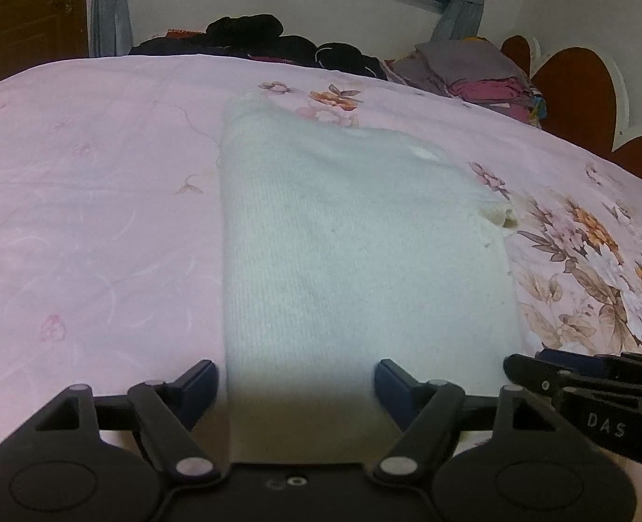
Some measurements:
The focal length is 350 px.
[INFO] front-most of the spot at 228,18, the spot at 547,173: spot at 547,173
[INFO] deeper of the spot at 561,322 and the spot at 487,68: spot at 487,68
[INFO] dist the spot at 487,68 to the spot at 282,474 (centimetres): 169.5
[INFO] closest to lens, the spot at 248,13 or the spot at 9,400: spot at 9,400
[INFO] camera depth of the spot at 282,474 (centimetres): 5.6
